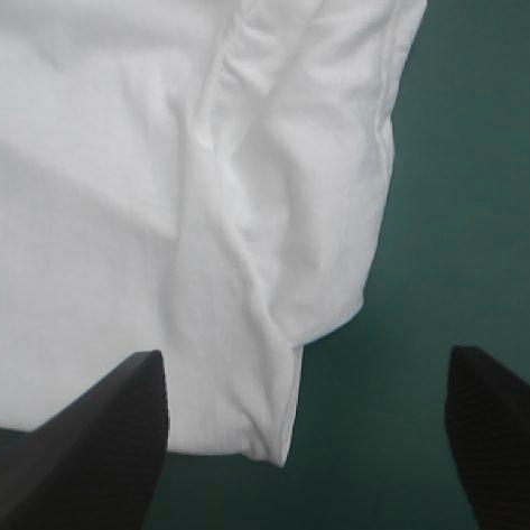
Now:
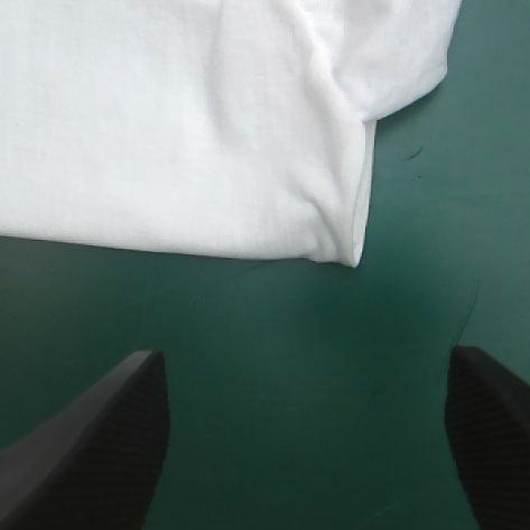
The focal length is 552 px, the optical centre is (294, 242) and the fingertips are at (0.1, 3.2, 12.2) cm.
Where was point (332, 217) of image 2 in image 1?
[263, 429]
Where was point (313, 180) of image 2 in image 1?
[248, 394]
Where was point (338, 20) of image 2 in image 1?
[275, 262]
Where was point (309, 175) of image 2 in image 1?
[245, 388]
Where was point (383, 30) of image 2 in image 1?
[311, 282]
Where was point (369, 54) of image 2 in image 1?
[299, 299]
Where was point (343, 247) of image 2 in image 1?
[271, 452]
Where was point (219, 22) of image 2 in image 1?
[174, 252]
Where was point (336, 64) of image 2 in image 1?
[272, 300]
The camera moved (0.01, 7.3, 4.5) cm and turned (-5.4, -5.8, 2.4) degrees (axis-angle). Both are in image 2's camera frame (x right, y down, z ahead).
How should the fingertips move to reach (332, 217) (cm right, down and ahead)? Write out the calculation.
In image 1: (263, 429)
Lens distortion: small
Corrected for the turn = (263, 429) rotated by (5.4, 5.8, -2.4) degrees = (326, 373)
Shift in y = 373 − 217 = 156 px
Pixels from centre = 373 − 242 = 131 px
Depth = (focal length × move down − pixels from centre × move ahead) ÷ shift = (552 × 7.3 − 131 × 4.5) ÷ 156 = (4029.6 − 589.5) ÷ 156 = 3440.1 ÷ 156 = 22.1 cm
Right of the camera = (x − centre x) × depth ÷ focal length = (332 − 294) × 22.1 ÷ 552 = 1.5 cm
Down from the camera = (y − centre y) × depth ÷ focal length = (217 − 242) × 22.1 ÷ 552 = -1.0 cm
From the fingertips = (right, down, depth) − fingertips = (1.5, -1.0, 22.1) − (0.1, 3.2, 12.2) = (1.4, -4.2, 9.9) cm
Between the fingers? no
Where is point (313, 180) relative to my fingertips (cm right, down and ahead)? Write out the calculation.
In image 1: (248, 394)
Lens distortion: small
Corrected for the turn = (248, 394) rotated by (5.4, 5.8, -2.4) degrees = (310, 340)
Shift in y = 340 − 180 = 160 px
Pixels from centre = 340 − 242 = 98 px
Depth = (focal length × move down − pixels from centre × move ahead) ÷ shift = (552 × 7.3 − 98 × 4.5) ÷ 160 = (4029.6 − 441) ÷ 160 = 3588.6 ÷ 160 = 22.4 cm
Right of the camera = (x − centre x) × depth ÷ focal length = (313 − 294) × 22.4 ÷ 552 = 0.8 cm
Down from the camera = (y − centre y) × depth ÷ focal length = (180 − 242) × 22.4 ÷ 552 = -2.5 cm
From the fingertips = (right, down, depth) − fingertips = (0.8, -2.5, 22.4) − (0.1, 3.2, 12.2) = (0.7, -5.7, 10.2) cm
Between the fingers? no
